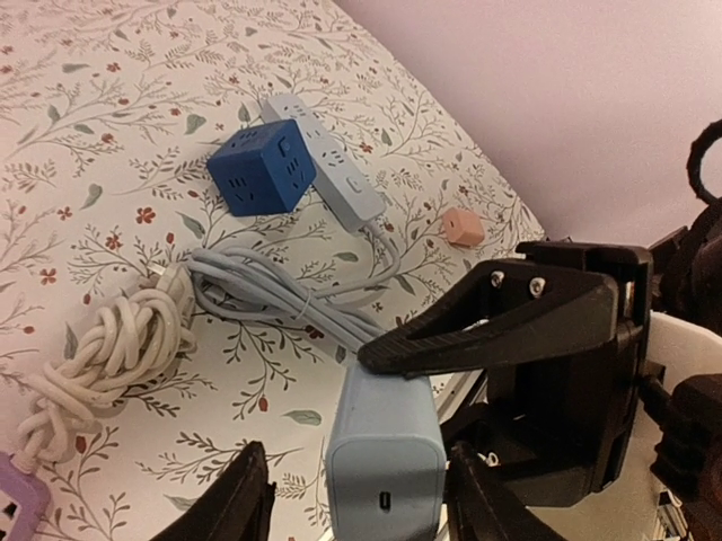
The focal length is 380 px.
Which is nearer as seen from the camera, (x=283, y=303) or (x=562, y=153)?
(x=283, y=303)

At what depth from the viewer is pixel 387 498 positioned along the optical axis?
8.0cm

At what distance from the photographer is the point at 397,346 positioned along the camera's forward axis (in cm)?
10.8

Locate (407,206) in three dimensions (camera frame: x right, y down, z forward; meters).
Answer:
(0.059, -0.068, 0.448)

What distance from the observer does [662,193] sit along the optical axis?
19.87 inches

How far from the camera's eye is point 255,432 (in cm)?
24.7

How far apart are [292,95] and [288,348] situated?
0.907 ft

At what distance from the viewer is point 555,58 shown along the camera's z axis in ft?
1.719

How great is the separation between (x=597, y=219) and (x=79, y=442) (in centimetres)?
76.4

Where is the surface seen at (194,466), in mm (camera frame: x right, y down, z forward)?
(-108, 133, 215)

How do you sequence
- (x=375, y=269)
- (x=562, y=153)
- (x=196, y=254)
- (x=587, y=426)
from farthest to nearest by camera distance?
(x=562, y=153) > (x=375, y=269) > (x=196, y=254) > (x=587, y=426)

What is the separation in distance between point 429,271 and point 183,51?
393 mm

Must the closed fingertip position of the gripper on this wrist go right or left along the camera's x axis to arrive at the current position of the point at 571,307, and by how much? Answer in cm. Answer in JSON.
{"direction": "right", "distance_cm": 6.1}

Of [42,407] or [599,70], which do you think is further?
[599,70]

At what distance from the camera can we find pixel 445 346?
10.1 centimetres

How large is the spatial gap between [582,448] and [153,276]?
283 millimetres

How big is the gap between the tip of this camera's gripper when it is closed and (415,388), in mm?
25

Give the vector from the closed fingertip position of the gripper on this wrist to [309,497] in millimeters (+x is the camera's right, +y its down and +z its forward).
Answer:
(-35, 116, 149)

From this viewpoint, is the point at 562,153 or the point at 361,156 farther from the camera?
the point at 562,153

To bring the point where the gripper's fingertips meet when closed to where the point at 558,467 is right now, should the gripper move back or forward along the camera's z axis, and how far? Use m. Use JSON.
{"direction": "forward", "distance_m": 0.018}

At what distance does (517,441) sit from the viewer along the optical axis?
13.2 cm

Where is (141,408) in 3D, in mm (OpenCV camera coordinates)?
(-143, 95, 215)

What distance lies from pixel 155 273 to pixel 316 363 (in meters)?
0.144

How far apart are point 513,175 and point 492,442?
62.6 cm

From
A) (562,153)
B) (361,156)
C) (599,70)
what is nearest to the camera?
(361,156)

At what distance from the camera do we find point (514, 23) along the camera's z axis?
537 mm

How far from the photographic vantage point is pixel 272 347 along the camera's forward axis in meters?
0.285
